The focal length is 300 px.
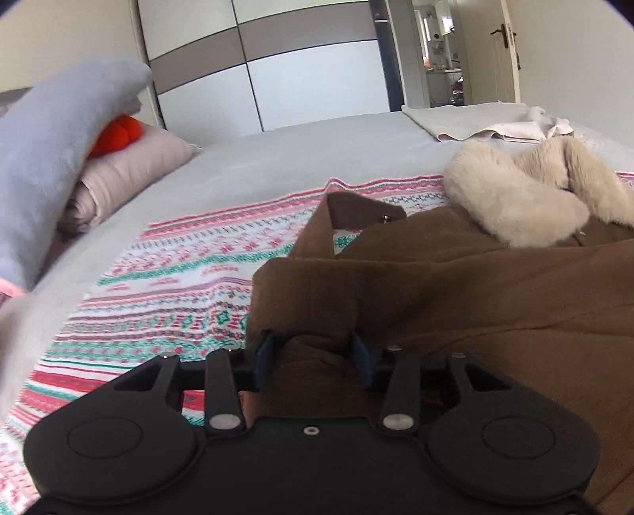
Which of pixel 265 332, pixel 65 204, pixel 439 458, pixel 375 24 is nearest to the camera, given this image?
pixel 439 458

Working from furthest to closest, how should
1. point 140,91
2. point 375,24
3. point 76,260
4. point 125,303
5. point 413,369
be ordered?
point 375,24 > point 140,91 > point 76,260 > point 125,303 > point 413,369

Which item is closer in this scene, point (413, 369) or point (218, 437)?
point (218, 437)

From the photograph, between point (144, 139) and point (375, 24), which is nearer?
point (144, 139)

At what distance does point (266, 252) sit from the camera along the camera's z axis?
27.8 centimetres

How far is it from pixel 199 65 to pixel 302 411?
2.117 meters

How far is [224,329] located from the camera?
0.633ft

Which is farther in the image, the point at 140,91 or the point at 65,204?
the point at 140,91

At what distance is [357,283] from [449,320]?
1.96 inches

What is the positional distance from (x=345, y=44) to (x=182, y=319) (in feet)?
6.225

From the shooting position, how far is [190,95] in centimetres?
163.1

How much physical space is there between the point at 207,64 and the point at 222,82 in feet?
0.581

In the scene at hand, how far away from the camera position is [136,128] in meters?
0.753

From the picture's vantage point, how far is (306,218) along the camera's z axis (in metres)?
0.324

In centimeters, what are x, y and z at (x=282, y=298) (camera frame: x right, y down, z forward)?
(-1.3, 1.4, 14.2)

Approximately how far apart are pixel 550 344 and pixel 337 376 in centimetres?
11.0

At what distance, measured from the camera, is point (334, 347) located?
135 millimetres

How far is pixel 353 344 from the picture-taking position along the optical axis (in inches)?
5.11

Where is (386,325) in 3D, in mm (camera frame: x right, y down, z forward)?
(37, 27, 138)

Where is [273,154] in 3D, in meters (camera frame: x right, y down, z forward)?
(-0.090, -0.283, 0.686)

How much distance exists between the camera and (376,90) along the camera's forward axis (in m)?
1.591

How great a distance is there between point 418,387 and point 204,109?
2103 millimetres

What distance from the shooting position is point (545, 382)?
97 mm
